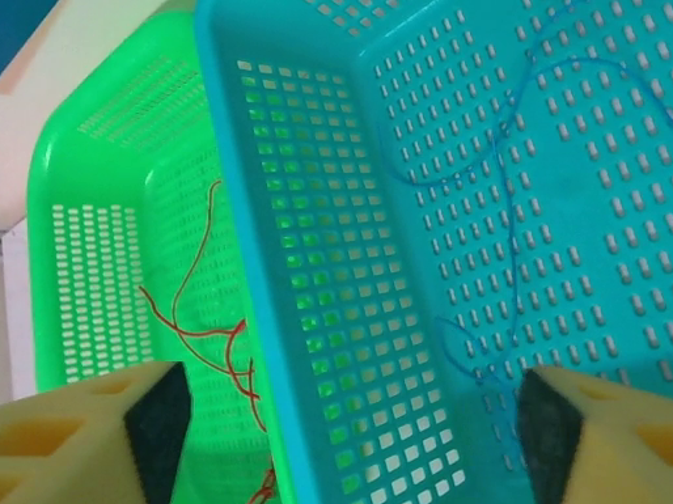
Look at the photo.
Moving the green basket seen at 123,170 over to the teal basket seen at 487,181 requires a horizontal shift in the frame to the right.
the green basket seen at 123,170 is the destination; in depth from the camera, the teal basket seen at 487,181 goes farther
